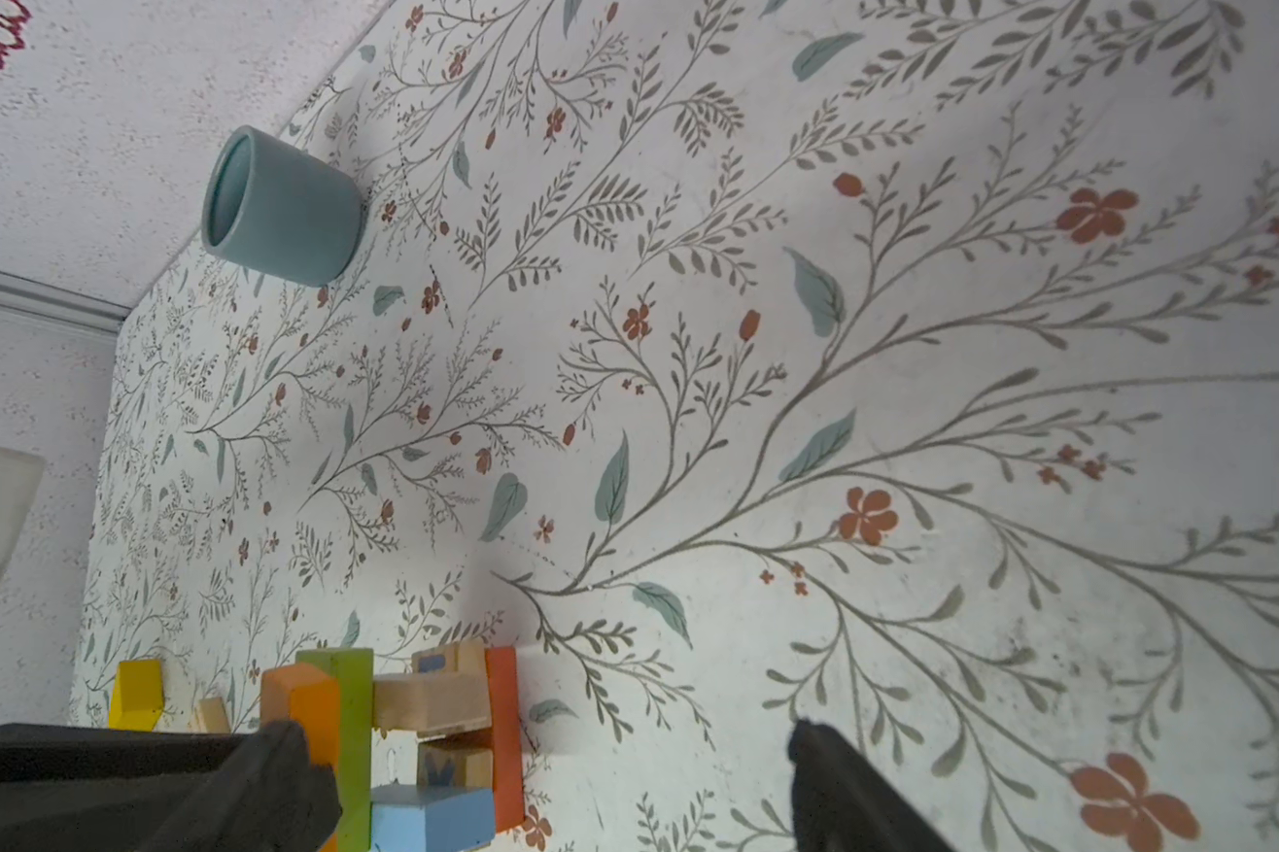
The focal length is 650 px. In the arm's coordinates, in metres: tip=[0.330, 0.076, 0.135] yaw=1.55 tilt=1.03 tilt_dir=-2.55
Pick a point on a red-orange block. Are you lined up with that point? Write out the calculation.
Red-orange block: at (503, 732)
Spot straight below the gripper: (853, 691)
Gap right in the image ≈ -0.130 m
Gap up in the image ≈ -0.021 m
Image right, in the arm's axes = (cos(yaw), sin(yaw)) = (cos(1.55), sin(1.55)) = (0.021, 1.000)
Image up, in the arm's axes = (-sin(yaw), cos(yaw)) = (-1.000, 0.021)
Move = gap right × image right + gap up × image up = -0.130 × (0.021, 1.000) + (-0.021) × (-1.000, 0.021) = (0.018, -0.130) m
New position = tip + move = (0.330, 0.076) + (0.018, -0.130) = (0.348, -0.054) m
Distance to move = √(0.018² + (-0.130)²) = 0.131 m
Lined up (within 0.02 m)? 0.131 ≥ 0.02, so no
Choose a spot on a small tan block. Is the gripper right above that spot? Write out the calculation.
Small tan block: at (212, 714)
Spot straight below the gripper: (853, 691)
Gap right in the image ≈ -0.406 m
Gap up in the image ≈ -0.037 m
Image right, in the arm's axes = (cos(yaw), sin(yaw)) = (cos(1.55), sin(1.55)) = (0.021, 1.000)
Image up, in the arm's axes = (-sin(yaw), cos(yaw)) = (-1.000, 0.021)
Move = gap right × image right + gap up × image up = -0.406 × (0.021, 1.000) + (-0.037) × (-1.000, 0.021) = (0.028, -0.407) m
New position = tip + move = (0.330, 0.076) + (0.028, -0.407) = (0.358, -0.331) m
Distance to move = √(0.028² + (-0.407)²) = 0.408 m
Lined up (within 0.02 m)? 0.408 ≥ 0.02, so no
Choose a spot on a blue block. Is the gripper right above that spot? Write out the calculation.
Blue block: at (432, 819)
Spot straight below the gripper: (853, 691)
Gap right in the image ≈ -0.113 m
Gap up in the image ≈ -0.038 m
Image right, in the arm's axes = (cos(yaw), sin(yaw)) = (cos(1.55), sin(1.55)) = (0.021, 1.000)
Image up, in the arm's axes = (-sin(yaw), cos(yaw)) = (-1.000, 0.021)
Move = gap right × image right + gap up × image up = -0.113 × (0.021, 1.000) + (-0.038) × (-1.000, 0.021) = (0.036, -0.114) m
New position = tip + move = (0.330, 0.076) + (0.036, -0.114) = (0.366, -0.038) m
Distance to move = √(0.036² + (-0.114)²) = 0.120 m
Lined up (within 0.02 m)? 0.120 ≥ 0.02, so no
